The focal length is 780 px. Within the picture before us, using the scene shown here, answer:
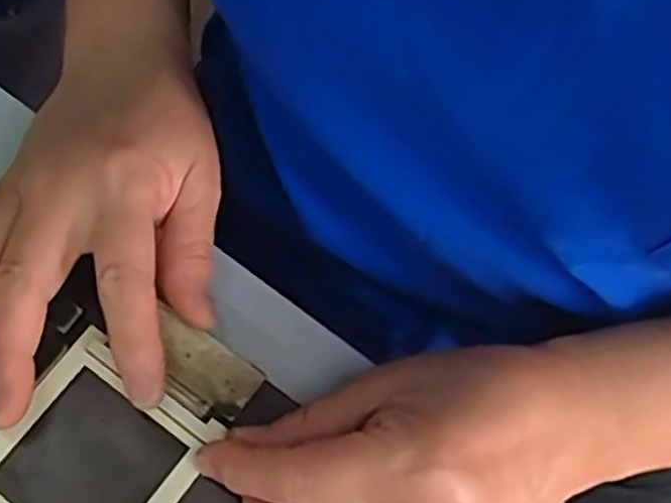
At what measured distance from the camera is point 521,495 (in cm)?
26.8

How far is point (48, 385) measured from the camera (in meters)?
0.287

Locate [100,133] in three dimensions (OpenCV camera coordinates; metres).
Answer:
(-0.087, -0.044, 0.282)

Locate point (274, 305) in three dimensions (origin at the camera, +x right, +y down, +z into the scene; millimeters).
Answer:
(-27, 23, 335)

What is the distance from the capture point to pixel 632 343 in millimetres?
303

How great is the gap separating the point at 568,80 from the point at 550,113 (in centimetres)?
1.0

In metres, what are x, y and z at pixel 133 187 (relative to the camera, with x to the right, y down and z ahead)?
(-0.074, -0.023, 0.279)

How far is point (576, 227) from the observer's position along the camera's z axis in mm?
269

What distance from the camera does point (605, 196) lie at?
25.1 centimetres

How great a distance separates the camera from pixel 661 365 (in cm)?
29.6

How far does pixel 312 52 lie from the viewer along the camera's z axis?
0.260 meters

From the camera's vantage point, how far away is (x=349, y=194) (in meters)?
0.301

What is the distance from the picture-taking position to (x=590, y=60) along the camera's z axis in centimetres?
22.8
